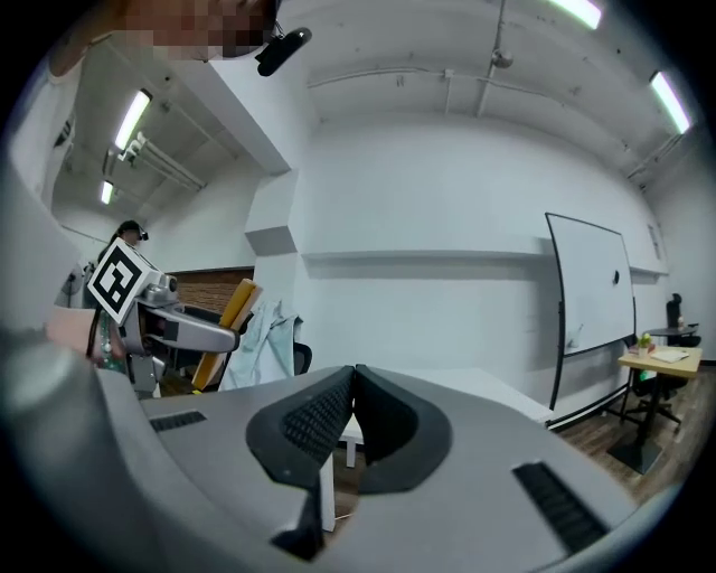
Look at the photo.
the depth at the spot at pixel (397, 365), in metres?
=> 1.058
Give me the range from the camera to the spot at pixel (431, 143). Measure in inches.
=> 45.8
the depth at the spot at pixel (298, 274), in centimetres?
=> 113.4
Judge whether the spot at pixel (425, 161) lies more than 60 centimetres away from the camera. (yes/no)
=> Yes.
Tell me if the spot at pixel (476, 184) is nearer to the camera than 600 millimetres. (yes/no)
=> No.
